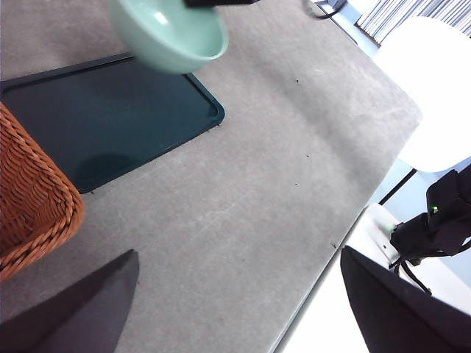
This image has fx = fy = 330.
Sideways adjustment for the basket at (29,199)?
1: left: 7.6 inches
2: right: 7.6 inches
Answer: 1
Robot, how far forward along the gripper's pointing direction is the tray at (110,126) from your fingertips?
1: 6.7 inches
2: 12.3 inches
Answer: 2
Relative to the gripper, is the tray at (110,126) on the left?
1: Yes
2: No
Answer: 1
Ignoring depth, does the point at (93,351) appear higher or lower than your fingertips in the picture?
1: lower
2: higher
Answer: 1
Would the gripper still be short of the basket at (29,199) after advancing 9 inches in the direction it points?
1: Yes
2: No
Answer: 2
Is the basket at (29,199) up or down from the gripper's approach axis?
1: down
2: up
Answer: 1
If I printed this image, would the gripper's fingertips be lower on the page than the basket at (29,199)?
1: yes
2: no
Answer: 1
